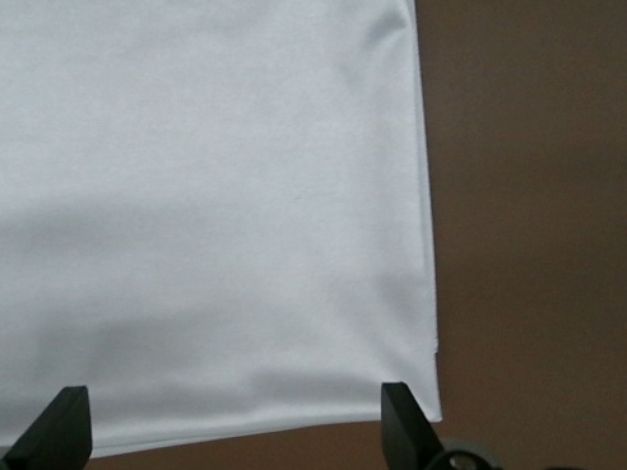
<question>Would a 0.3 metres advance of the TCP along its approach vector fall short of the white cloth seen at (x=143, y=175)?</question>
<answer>no</answer>
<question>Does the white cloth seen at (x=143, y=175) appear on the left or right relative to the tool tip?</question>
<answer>Left!</answer>
